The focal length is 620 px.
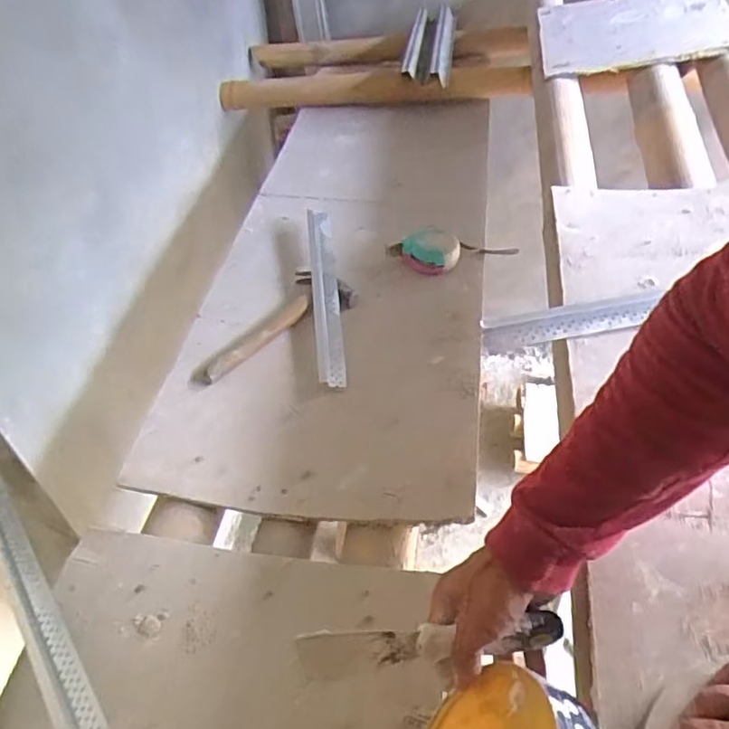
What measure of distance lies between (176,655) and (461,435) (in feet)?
1.33

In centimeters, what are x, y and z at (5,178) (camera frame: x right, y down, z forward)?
(-46.7, -24.2, 80.6)

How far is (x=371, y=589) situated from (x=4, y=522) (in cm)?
45.0

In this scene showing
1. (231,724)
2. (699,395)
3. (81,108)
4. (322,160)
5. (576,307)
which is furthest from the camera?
(322,160)

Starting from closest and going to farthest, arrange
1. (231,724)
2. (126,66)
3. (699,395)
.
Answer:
(699,395)
(231,724)
(126,66)

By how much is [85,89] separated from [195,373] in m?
0.54

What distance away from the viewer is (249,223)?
3.618ft

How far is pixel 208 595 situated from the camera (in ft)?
2.12

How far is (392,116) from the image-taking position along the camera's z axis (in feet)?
4.67

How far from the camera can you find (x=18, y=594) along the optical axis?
65.0 centimetres

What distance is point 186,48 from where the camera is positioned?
127.6 centimetres

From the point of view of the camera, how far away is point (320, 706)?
1.881 feet

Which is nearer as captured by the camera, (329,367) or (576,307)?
(576,307)

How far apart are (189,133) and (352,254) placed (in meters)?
0.59

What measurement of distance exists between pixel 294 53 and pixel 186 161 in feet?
1.85

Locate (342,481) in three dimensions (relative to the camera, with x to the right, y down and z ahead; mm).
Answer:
(-27, 140, 740)

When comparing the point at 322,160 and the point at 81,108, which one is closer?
the point at 81,108

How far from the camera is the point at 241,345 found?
0.87 m

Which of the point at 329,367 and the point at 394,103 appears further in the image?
the point at 394,103

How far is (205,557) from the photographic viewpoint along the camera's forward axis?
2.220ft

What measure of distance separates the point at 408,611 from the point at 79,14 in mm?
966

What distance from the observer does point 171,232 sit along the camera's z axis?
133.6cm

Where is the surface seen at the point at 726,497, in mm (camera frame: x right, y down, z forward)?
(283, 104, 483)
